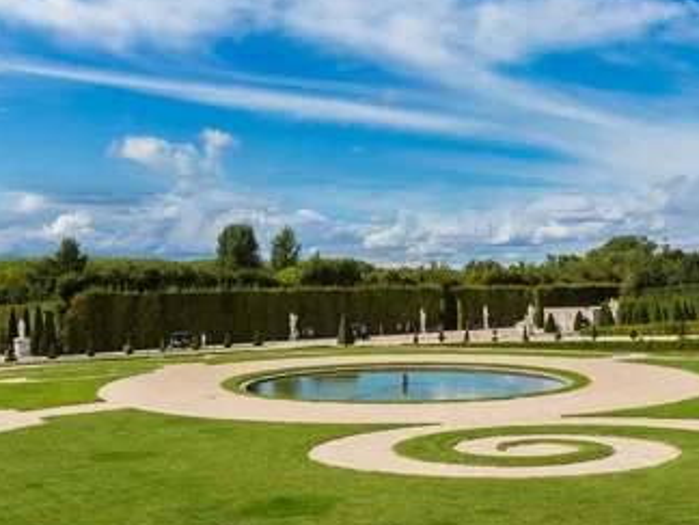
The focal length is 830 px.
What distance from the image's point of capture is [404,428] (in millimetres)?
16508

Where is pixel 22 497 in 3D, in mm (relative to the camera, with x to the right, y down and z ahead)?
(-4435, 3212, 11465)

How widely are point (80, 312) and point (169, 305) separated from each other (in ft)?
18.2

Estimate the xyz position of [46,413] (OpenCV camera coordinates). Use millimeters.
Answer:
(-7333, 3685, 20454)

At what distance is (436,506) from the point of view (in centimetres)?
998

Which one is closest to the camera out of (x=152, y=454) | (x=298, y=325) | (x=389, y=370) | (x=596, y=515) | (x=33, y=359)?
(x=596, y=515)

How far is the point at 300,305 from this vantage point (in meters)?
57.5

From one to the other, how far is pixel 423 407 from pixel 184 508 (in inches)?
390

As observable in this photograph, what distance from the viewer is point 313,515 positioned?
32.5 feet

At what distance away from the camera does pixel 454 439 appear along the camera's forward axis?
14.9 m

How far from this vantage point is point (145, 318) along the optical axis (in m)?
51.4

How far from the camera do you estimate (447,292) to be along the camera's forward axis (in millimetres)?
67604

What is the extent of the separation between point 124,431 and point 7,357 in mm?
30410

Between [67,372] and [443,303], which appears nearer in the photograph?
[67,372]

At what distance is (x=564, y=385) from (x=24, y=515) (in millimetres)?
17390

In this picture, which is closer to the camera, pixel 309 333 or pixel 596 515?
pixel 596 515

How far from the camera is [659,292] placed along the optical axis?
67.3m

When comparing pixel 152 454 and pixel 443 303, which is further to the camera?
pixel 443 303

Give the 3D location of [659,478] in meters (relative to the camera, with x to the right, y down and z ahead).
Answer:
(4.25, 2.97, 11.06)

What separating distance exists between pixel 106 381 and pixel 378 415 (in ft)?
45.6

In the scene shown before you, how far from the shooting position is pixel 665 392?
69.7ft

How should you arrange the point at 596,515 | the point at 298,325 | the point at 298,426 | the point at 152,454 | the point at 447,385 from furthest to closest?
1. the point at 298,325
2. the point at 447,385
3. the point at 298,426
4. the point at 152,454
5. the point at 596,515

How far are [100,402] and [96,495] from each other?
11.4 metres
